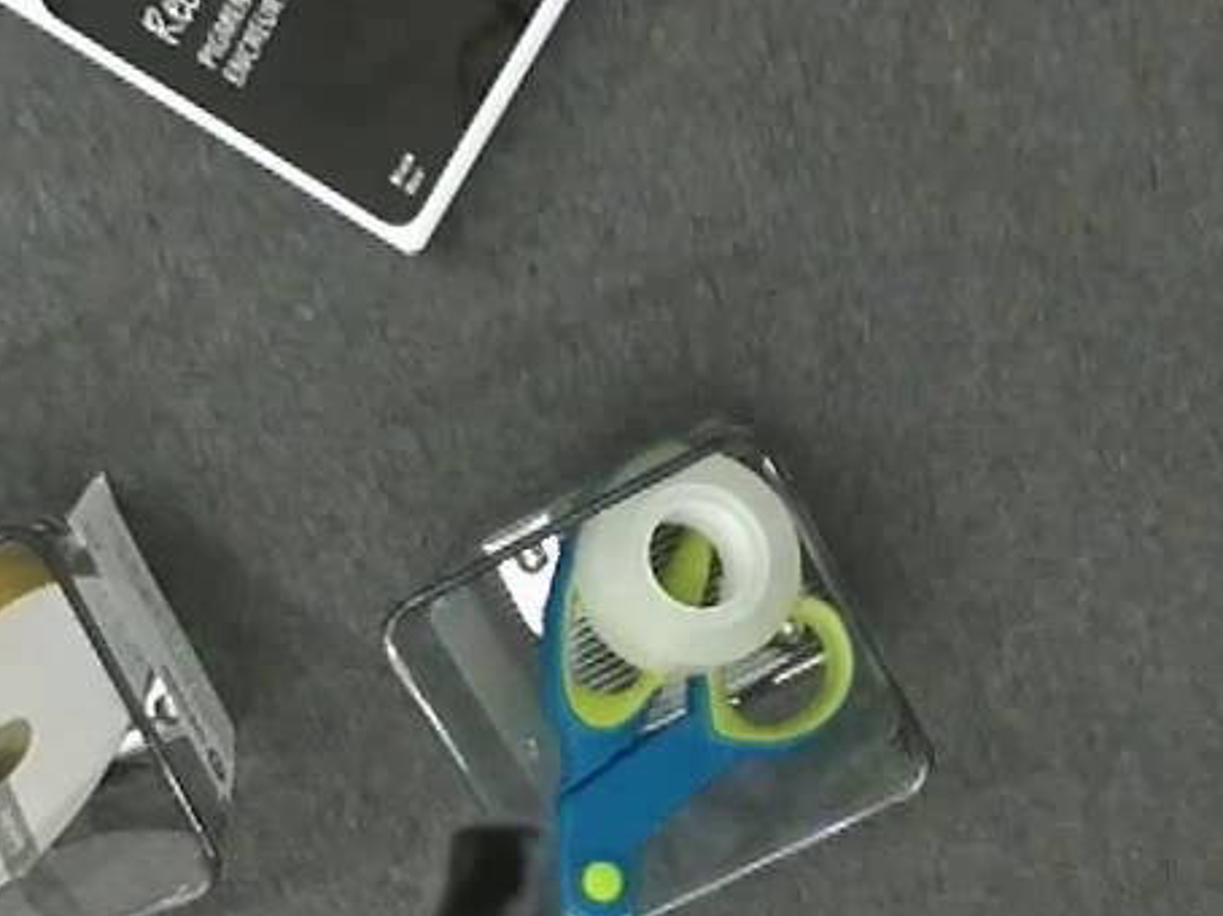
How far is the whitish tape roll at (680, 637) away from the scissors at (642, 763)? 3.2 centimeters
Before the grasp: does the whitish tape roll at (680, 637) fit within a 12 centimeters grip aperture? yes
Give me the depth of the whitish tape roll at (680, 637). 47.5 centimeters
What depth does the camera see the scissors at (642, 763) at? 47.9 centimeters
